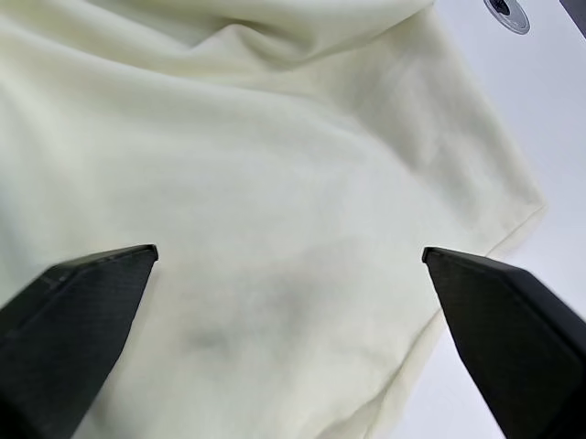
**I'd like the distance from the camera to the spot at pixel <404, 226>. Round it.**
about 15 centimeters

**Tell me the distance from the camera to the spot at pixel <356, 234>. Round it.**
about 14 centimeters

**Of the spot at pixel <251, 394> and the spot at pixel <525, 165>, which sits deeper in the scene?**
the spot at pixel <525, 165>

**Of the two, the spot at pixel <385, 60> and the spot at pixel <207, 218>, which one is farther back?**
the spot at pixel <385, 60>

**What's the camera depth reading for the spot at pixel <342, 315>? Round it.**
about 13 centimeters

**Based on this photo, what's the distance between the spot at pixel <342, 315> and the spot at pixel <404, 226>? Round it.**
about 6 centimeters

